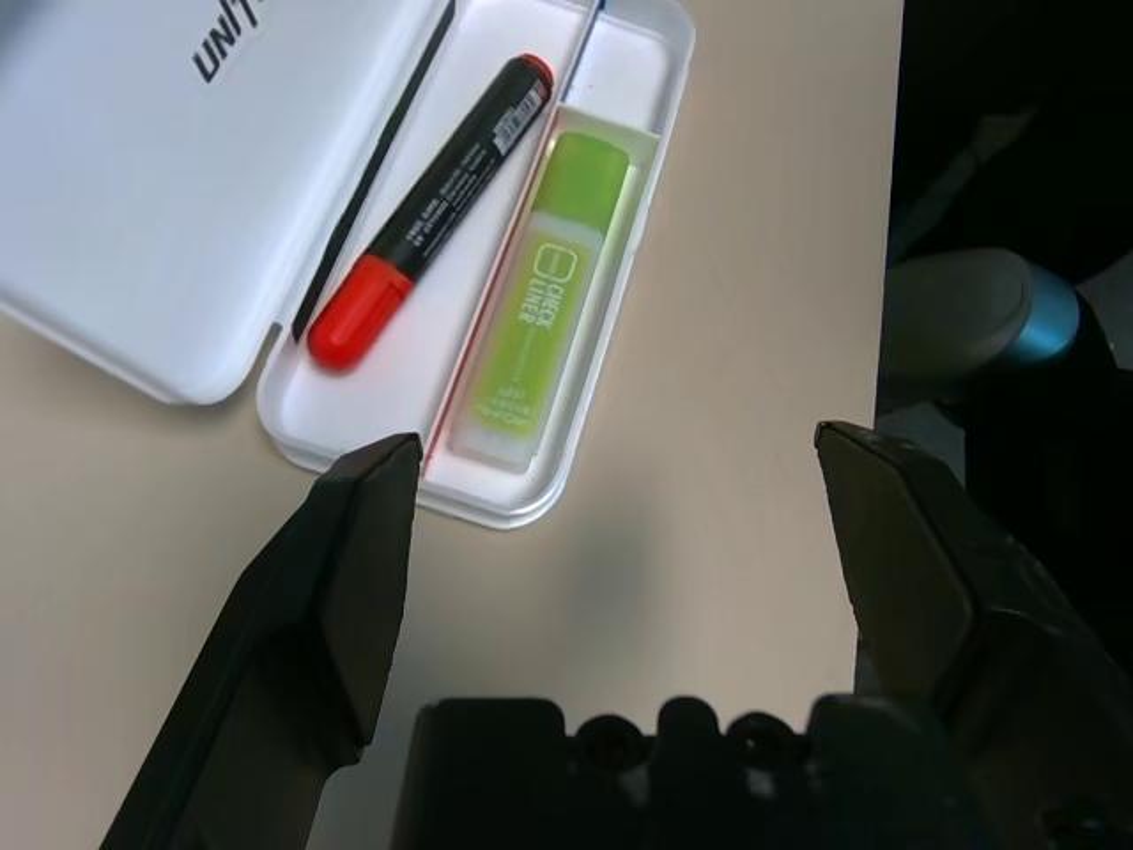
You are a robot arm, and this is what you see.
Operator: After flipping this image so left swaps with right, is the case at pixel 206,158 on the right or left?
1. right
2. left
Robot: 1
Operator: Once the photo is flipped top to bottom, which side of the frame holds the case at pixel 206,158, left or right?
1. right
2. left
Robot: 2
